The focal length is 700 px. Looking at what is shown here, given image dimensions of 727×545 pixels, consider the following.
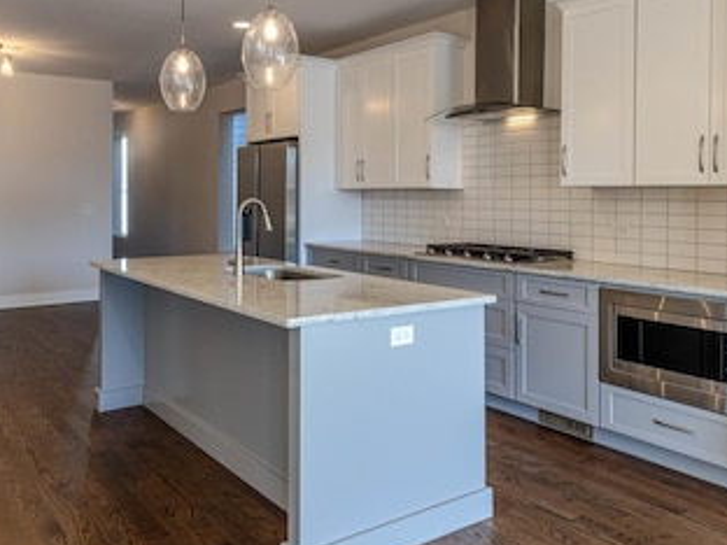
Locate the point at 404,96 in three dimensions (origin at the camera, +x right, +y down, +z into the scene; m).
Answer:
(0.29, -1.28, 4.93)

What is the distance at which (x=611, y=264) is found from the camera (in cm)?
402

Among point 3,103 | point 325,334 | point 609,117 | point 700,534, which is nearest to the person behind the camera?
point 325,334

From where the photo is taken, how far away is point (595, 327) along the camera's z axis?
11.8ft

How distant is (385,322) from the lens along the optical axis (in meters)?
2.57

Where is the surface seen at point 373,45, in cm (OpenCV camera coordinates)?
(8, -193, 572)

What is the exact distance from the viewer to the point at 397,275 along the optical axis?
15.3 ft

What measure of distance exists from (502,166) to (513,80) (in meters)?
0.70

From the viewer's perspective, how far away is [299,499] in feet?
7.87

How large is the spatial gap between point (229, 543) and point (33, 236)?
18.8ft

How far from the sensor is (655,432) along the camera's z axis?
3.45 meters

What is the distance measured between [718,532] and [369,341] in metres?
1.54

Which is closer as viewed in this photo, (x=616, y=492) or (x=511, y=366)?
(x=616, y=492)

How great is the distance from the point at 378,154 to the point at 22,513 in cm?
336

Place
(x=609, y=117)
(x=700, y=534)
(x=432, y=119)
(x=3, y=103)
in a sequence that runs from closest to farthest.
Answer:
(x=700, y=534)
(x=609, y=117)
(x=432, y=119)
(x=3, y=103)

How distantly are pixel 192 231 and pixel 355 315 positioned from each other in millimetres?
6532

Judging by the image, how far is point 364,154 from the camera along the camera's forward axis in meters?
5.32

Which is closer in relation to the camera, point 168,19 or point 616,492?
point 616,492

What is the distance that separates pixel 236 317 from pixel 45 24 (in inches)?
129

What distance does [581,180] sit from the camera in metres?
3.89

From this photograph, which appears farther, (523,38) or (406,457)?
(523,38)

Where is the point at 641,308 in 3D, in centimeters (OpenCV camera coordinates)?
(129, 15, 340)

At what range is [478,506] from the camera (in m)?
2.90
